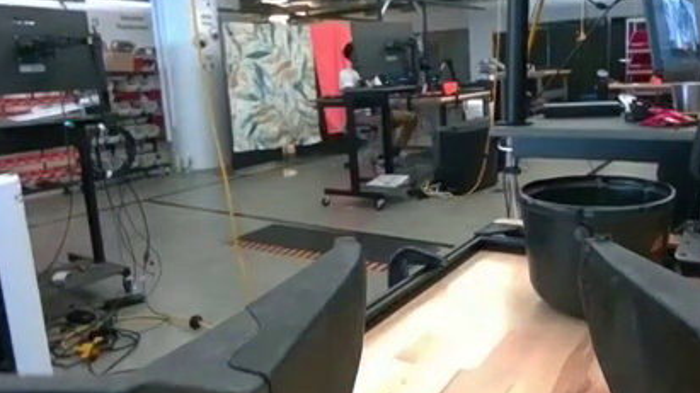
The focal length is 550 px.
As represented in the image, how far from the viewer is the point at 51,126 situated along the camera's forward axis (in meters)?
2.76

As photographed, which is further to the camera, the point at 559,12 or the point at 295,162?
the point at 295,162

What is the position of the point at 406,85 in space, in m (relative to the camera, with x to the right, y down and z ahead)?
(0.482, -0.933, 4.586)

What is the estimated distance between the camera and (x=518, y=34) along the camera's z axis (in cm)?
114.5

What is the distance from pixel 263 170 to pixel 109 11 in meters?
2.19

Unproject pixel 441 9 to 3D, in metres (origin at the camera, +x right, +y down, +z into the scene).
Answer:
(0.983, -1.996, 5.696)

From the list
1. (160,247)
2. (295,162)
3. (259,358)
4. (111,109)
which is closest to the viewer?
(259,358)

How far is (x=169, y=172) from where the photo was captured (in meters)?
6.14

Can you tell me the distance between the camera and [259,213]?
453.1cm

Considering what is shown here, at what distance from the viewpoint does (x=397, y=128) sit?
510.2cm

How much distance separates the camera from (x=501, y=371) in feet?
1.69

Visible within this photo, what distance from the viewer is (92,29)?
2.85 metres

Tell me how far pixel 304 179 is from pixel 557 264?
5.01m

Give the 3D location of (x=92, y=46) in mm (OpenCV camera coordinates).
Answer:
(-1248, -742, 2852)

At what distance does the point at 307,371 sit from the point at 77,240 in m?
3.78

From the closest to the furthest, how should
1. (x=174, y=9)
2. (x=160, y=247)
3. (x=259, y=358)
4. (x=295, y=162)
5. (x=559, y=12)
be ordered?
(x=259, y=358)
(x=160, y=247)
(x=559, y=12)
(x=174, y=9)
(x=295, y=162)

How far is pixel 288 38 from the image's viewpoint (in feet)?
20.38

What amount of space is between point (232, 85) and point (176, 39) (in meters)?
0.71

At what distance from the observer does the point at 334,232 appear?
3.90 meters

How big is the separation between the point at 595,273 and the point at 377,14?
626.6 centimetres

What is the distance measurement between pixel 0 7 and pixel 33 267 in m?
1.57

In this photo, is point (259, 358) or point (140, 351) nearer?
point (259, 358)
